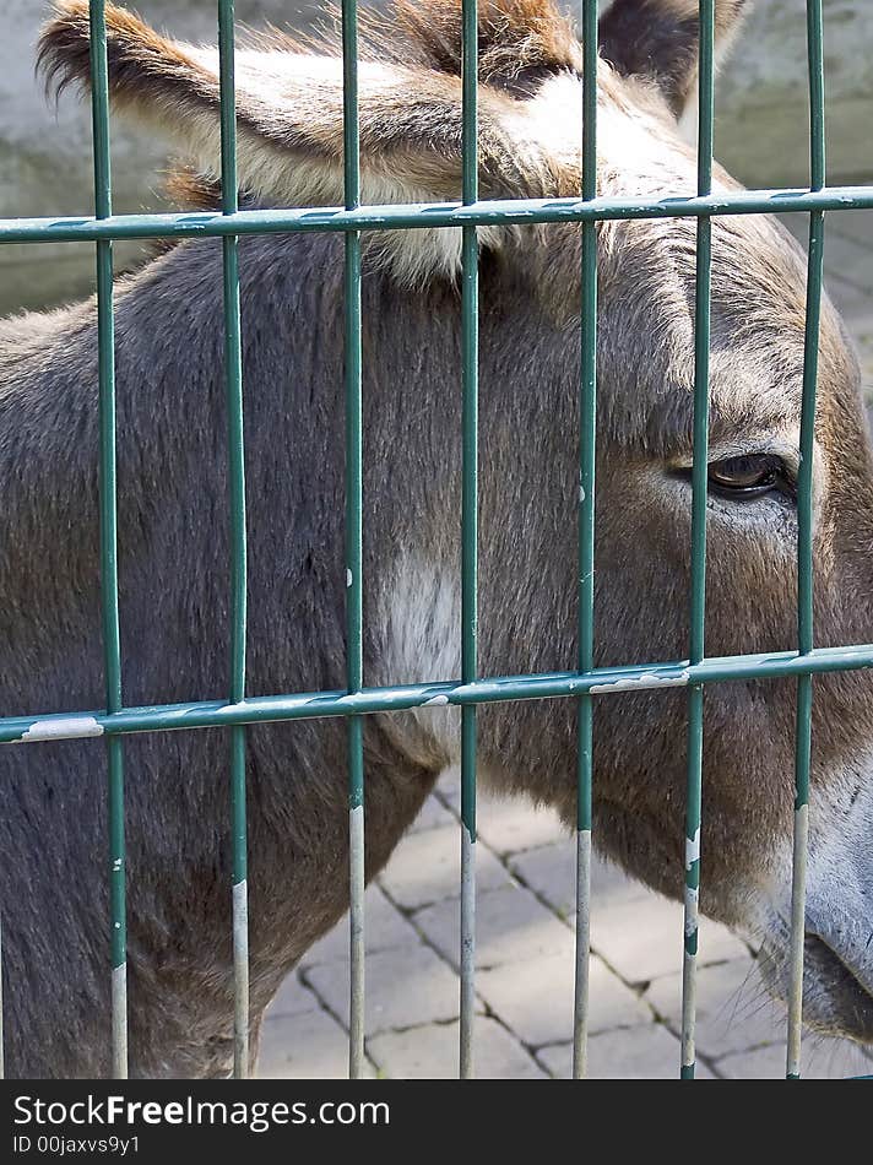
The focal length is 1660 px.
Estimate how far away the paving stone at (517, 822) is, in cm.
457.8
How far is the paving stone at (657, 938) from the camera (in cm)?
416.0
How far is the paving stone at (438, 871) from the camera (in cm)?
442.2
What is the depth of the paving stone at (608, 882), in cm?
436.3
